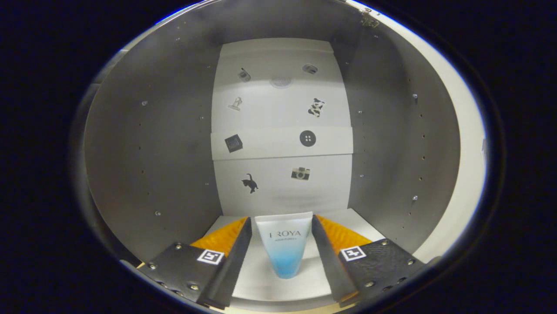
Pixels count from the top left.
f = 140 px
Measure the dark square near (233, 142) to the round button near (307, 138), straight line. about 6.6 in
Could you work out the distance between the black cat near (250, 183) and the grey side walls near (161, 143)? about 8.7 in
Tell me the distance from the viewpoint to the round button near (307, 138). about 12.5 in
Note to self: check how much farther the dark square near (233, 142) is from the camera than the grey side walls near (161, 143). about 6.7 in
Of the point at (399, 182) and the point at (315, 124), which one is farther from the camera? the point at (315, 124)
